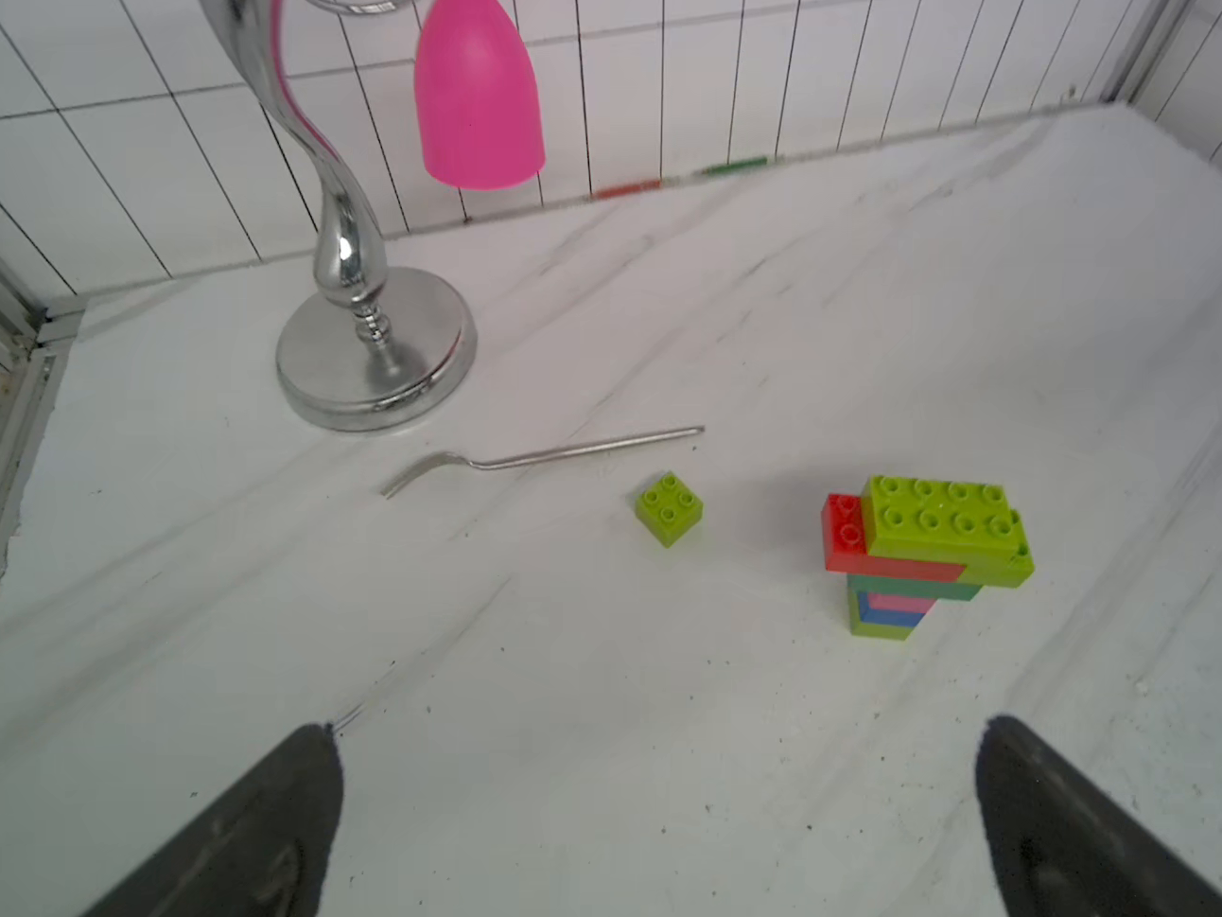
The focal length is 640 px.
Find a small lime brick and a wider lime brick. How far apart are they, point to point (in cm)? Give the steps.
Small lime brick: pixel (670, 506), depth ≈ 40.4 cm
Wider lime brick: pixel (947, 521), depth ≈ 30.3 cm
Gap in the image plane ≈ 12.7 cm
Depth gap = 40.4 − 30.3 = 10.1 cm
Distance = √(gap in the image plane² + depth gap²) = √(12.7² + 10.1²) = 16.2 cm
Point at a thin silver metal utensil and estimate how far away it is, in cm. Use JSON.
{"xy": [430, 463], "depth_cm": 44.1}
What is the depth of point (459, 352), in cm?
49.3
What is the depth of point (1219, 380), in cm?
51.5
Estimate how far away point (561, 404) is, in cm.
47.7
